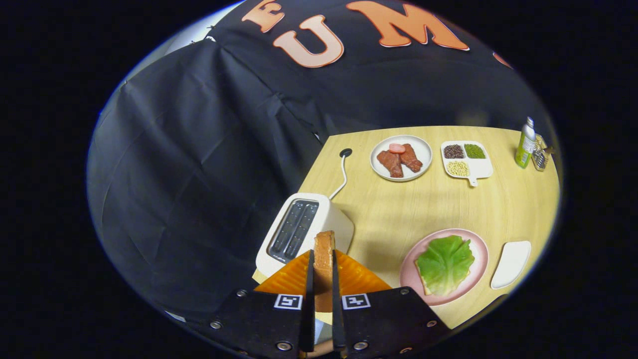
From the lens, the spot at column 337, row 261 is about 4.6in away.
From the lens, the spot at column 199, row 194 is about 23.5in away.
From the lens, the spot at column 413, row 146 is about 19.1in away.
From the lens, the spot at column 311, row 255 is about 5.0in away.
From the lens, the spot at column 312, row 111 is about 35.7in away.
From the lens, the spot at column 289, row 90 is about 30.4in away.
